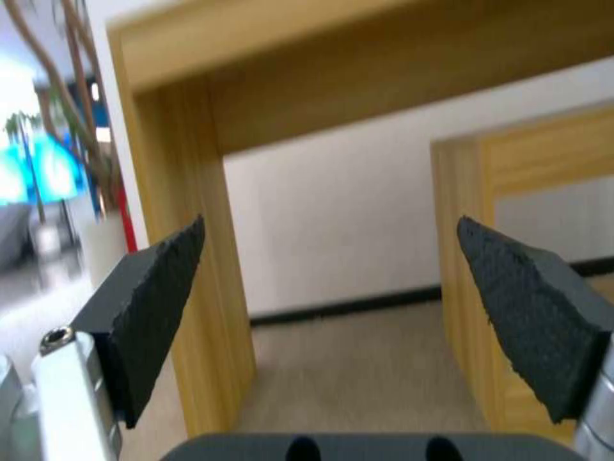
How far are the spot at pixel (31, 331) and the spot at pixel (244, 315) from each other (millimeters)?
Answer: roughly 1893 millimeters
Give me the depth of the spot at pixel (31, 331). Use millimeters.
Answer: roughly 2000 millimeters
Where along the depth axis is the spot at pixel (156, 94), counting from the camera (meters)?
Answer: roughly 0.672 meters
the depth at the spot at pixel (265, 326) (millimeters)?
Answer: roughly 1374 millimeters
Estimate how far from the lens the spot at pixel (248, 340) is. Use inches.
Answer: roughly 40.7 inches
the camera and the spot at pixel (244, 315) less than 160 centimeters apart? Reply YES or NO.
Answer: YES
